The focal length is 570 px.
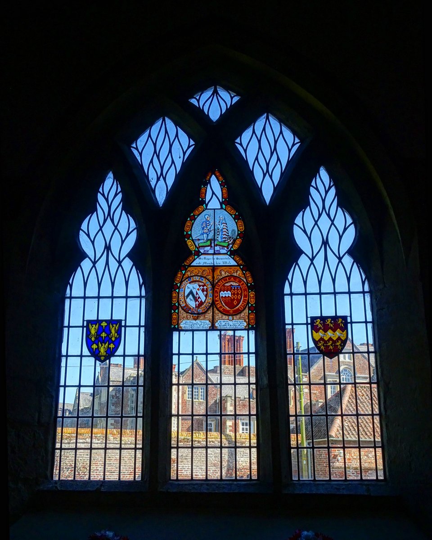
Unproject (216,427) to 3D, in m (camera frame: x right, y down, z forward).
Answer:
(0.01, 1.60, 5.80)

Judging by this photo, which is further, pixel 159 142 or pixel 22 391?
pixel 159 142

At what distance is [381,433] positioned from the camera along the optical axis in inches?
222

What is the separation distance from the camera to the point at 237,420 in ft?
19.0

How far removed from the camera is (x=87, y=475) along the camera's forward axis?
5.65m

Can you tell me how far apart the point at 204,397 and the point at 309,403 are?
107cm

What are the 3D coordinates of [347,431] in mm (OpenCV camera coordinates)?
(1311, 1617, 5691)

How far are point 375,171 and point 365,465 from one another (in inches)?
115

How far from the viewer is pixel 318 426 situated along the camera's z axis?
5.71 meters

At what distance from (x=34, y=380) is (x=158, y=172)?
266cm

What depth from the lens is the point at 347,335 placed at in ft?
19.4

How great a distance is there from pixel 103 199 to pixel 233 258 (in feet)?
5.39

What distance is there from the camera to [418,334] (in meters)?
5.24

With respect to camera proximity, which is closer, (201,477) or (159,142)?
(201,477)

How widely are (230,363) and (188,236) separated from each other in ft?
4.96

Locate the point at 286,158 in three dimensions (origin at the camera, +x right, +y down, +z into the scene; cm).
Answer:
(81, -128, 654)

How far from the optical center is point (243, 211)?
21.0 feet

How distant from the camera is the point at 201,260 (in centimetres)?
634

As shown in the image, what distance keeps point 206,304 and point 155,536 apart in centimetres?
234

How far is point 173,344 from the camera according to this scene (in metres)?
6.04
